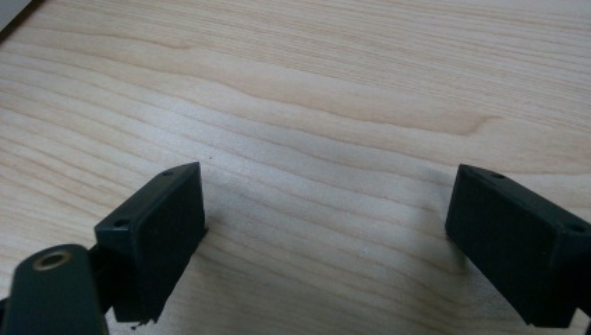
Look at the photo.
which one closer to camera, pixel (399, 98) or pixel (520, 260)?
pixel (520, 260)
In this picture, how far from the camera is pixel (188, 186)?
7.9 centimeters
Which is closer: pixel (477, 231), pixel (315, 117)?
pixel (477, 231)
